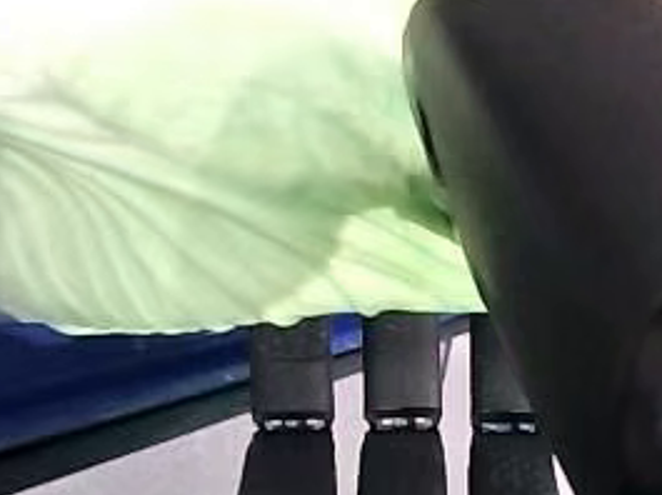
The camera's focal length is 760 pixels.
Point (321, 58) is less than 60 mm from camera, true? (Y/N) N
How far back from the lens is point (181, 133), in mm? ~136 mm
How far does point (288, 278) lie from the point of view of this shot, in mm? ~143 mm
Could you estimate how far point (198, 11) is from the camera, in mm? ~136 mm
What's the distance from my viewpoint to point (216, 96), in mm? ~136 mm
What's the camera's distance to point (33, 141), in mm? ~138 mm
